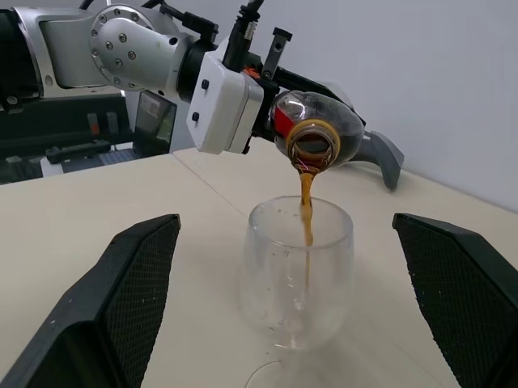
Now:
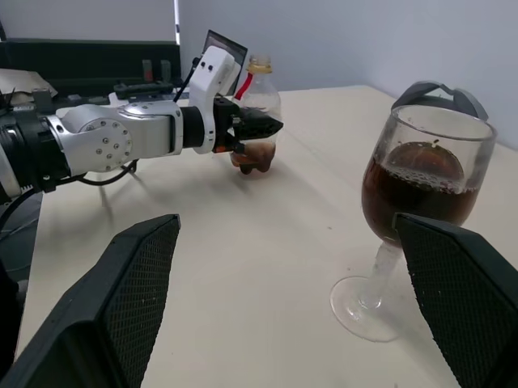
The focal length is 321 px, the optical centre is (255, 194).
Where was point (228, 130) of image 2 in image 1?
moved
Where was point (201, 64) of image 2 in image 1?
moved
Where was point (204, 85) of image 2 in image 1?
moved
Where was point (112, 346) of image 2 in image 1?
on the gripper
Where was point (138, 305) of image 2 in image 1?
on the gripper
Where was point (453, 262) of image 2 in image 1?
on the gripper
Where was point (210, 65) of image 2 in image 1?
moved
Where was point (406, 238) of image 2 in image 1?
on the gripper
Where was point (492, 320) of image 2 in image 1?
on the gripper
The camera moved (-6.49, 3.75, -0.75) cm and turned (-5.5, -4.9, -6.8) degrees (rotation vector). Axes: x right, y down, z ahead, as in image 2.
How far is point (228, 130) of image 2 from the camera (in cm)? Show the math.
In image 1: it moved, so can't triangulate
Depth ≈ 41.2 cm
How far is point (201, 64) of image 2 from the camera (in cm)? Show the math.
In image 1: it moved, so can't triangulate
Depth ≈ 37.4 cm
